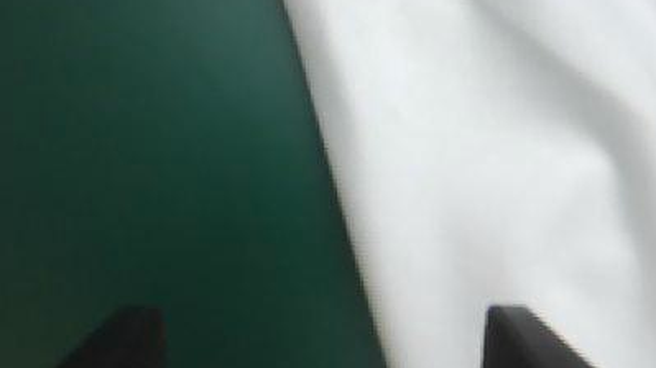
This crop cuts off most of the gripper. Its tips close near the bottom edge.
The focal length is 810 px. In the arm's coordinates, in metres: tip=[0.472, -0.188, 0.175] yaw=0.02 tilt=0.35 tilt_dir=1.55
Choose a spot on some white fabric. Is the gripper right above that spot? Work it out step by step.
White fabric: pixel (586, 112)
Spot straight below the gripper: (323, 269)
Gap right in the image: about 0.067 m
Gap up in the image: about 0.039 m
Image right, in the arm's axes = (cos(yaw), sin(yaw)) = (cos(0.02), sin(0.02)) = (1.000, 0.020)
Image up, in the arm's axes = (-sin(yaw), cos(yaw)) = (-0.020, 1.000)
Move = gap right * image right + gap up * image up = 0.067 * (1.000, 0.020) + 0.039 * (-0.020, 1.000) = (0.066, 0.040) m
New position = tip + move = (0.472, -0.188) + (0.066, 0.040) = (0.538, -0.148) m
Distance to move = sqrt(0.066^2 + 0.040^2) = 0.077 m
Lined up (within 0.02 m)? 0.077 >= 0.02, so no
